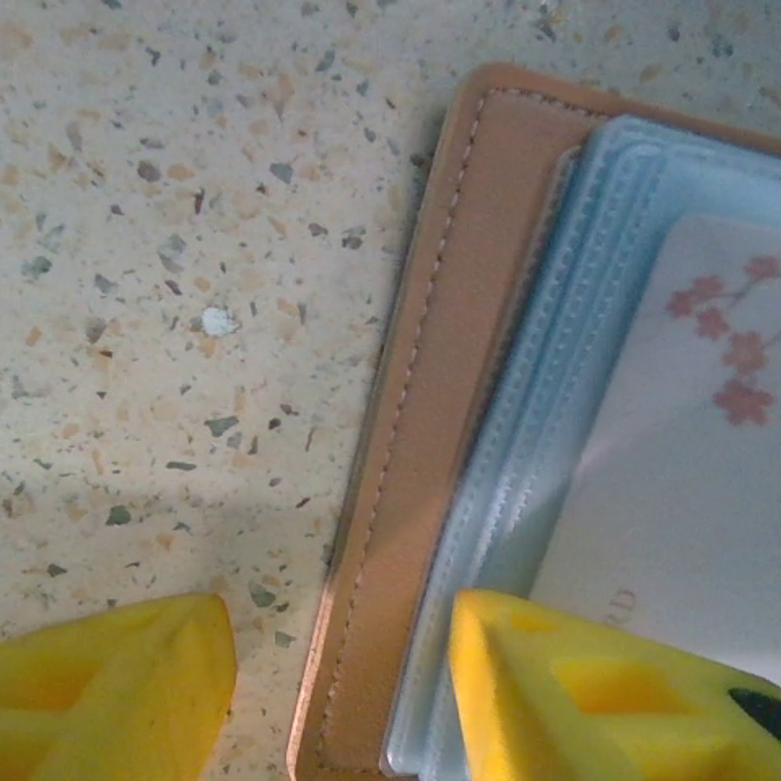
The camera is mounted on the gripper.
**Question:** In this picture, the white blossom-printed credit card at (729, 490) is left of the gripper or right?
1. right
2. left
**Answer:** 1

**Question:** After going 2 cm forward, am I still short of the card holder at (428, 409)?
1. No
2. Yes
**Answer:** 1

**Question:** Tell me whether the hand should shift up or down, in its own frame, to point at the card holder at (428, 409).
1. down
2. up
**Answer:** 2

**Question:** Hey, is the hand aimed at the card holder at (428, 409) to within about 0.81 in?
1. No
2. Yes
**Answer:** 1

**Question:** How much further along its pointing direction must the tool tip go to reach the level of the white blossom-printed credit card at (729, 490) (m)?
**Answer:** 0.006 m

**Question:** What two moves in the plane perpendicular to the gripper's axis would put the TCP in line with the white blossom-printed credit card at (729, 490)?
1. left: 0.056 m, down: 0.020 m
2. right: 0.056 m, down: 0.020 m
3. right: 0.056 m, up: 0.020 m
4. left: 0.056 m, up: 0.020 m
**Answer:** 3

